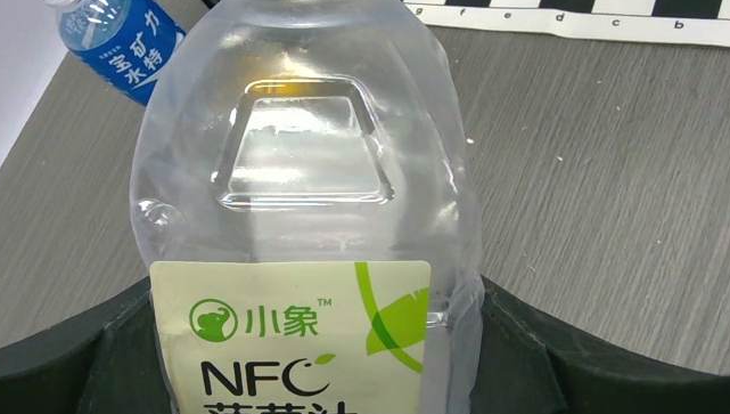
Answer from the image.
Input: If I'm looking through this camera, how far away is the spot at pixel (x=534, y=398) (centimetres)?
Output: 8.6 cm
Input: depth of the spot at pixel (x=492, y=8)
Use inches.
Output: 15.6 in
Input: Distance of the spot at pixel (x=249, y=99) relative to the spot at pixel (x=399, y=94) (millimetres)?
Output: 26 mm
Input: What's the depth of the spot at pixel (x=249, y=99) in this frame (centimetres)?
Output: 8.4 cm
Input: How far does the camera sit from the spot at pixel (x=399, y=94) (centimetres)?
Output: 8.7 cm
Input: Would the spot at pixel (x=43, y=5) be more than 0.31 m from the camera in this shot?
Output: yes
